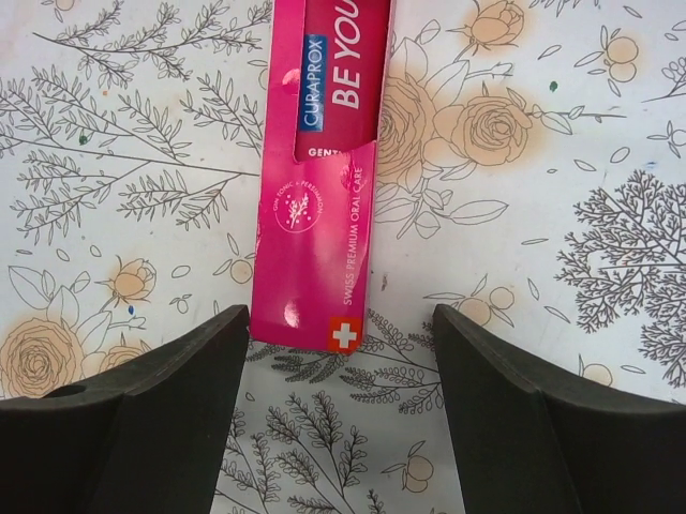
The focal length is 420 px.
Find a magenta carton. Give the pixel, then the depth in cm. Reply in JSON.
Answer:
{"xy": [323, 202], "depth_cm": 12.9}

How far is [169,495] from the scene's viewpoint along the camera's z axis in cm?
8.5

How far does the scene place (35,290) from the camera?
17.8cm

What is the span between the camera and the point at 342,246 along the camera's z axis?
0.420 feet

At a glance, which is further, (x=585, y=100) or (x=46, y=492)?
(x=585, y=100)

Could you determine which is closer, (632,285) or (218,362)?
(218,362)

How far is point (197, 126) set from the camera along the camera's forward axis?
6.68 inches

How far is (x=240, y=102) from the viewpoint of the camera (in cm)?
16.7

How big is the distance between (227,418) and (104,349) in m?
0.080

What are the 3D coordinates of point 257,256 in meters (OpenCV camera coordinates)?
(-0.027, -0.002, 0.132)

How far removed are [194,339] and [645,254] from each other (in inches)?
5.85

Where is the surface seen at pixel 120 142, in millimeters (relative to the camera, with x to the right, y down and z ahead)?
(-93, -50, 175)

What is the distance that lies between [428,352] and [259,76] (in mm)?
125

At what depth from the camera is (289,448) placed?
15.9 cm

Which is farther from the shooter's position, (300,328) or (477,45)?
(477,45)

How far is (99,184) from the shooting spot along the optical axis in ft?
0.575

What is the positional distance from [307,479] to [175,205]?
0.390 ft

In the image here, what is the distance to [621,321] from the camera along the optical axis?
0.472 feet
